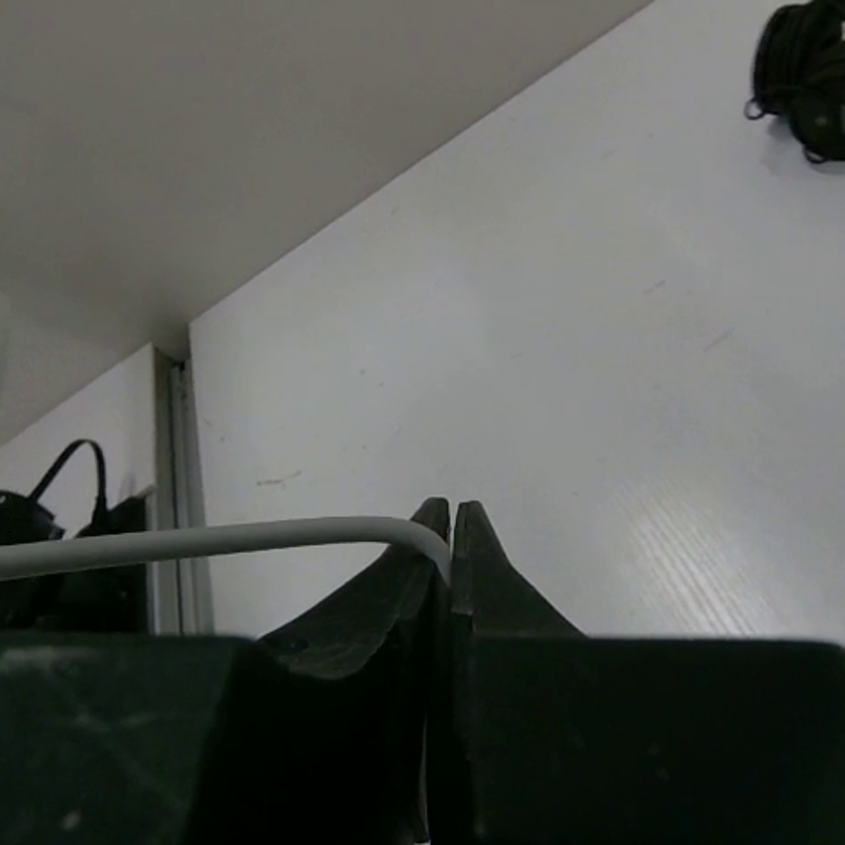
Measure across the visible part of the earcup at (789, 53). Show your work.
True span ≈ 3.5 cm
Edges: (763, 33), (806, 66)
Apparent span = √((806 - 763)² + (66 - 33)²) = 54 px
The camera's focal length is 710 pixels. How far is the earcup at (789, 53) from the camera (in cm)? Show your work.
Depth = focal length · true span / apparent span = 710 · 3.5 / 54 = 46.0 cm
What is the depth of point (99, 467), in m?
0.578
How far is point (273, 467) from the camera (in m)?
0.541
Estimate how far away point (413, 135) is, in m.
0.654
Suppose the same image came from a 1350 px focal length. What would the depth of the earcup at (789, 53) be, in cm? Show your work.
Depth = focal length · true span / apparent span = 1350 · 3.5 / 54 = 87.5 cm
